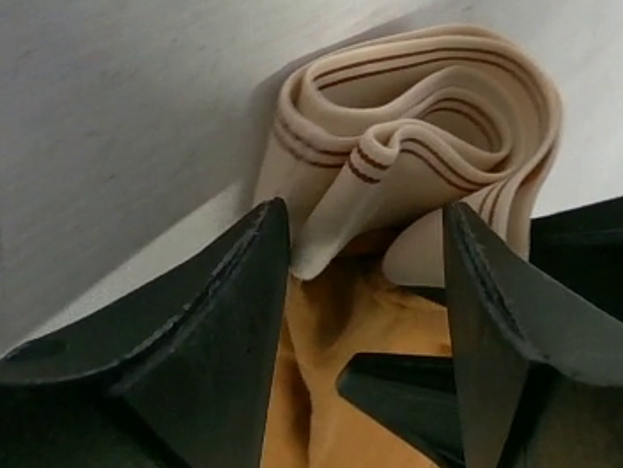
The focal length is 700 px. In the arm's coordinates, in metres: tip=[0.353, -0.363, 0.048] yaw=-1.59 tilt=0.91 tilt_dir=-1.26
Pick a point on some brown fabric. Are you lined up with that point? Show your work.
Brown fabric: pixel (397, 126)
Where the gripper would land, going straight down: (345, 201)
Gap right in the image ≈ 0.016 m
Gap up in the image ≈ 0.012 m
Image right, in the arm's axes = (cos(yaw), sin(yaw)) = (cos(-1.59), sin(-1.59)) = (-0.019, -1.000)
Image up, in the arm's axes = (-sin(yaw), cos(yaw)) = (1.000, -0.019)
Move = gap right * image right + gap up * image up = 0.016 * (-0.019, -1.000) + 0.012 * (1.000, -0.019) = (0.012, -0.016) m
Goal = tip + move = (0.353, -0.363) + (0.012, -0.016) = (0.365, -0.379) m
Distance to move = sqrt(0.012^2 + (-0.016)^2) = 0.02000 m
Lined up (within 0.02 m)? 0.02000 >= 0.02, so no
